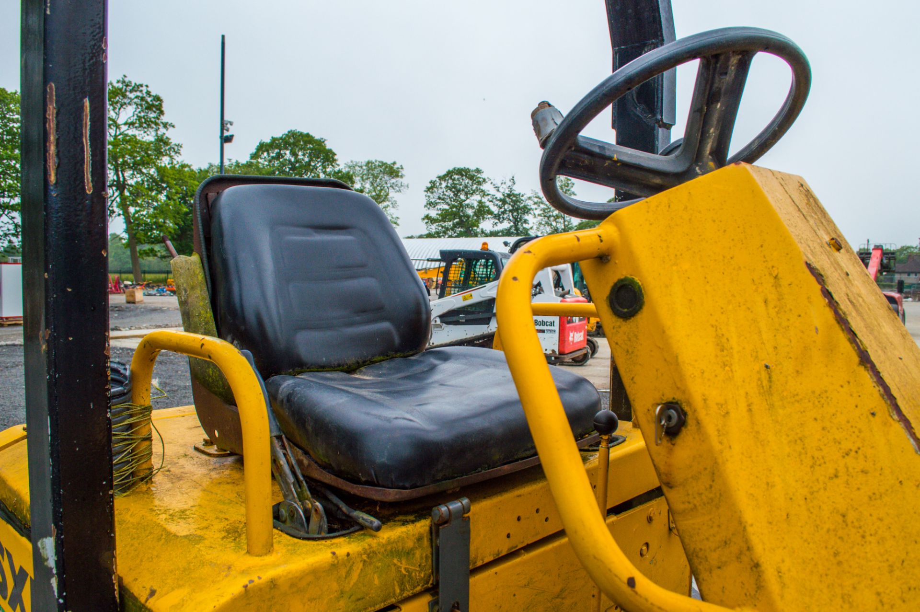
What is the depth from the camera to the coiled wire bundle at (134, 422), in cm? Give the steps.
Edge pixels: (120, 361), (125, 493)
Actual size parallel to the image plane ~ 29.1 cm
Size in pixels = sqrt((125 - 120)**2 + (493 - 361)**2) = 132 px
Focal length ~ 610 px
Distance = focal length * actual size / size in pixels = 610 * 29.1 / 132 = 134.5 cm
